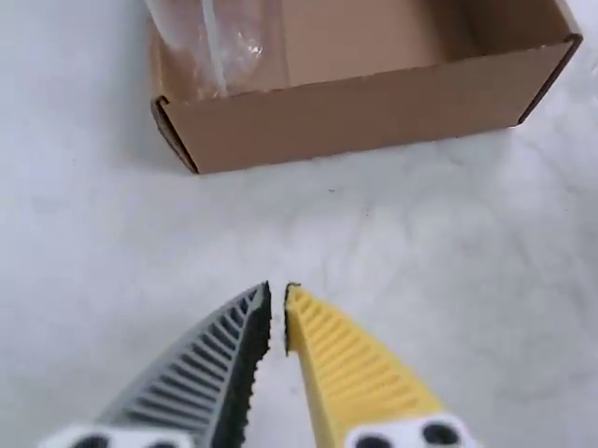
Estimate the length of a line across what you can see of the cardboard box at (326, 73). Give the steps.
Physical size ≈ 15.0 cm
Endpoints: (154, 99), (580, 35)
Size in the image = √((580 − 154)² + (99 − 35)²) = 431 px
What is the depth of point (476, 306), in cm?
16.5
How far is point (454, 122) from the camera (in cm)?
18.3
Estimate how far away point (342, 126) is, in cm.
17.1
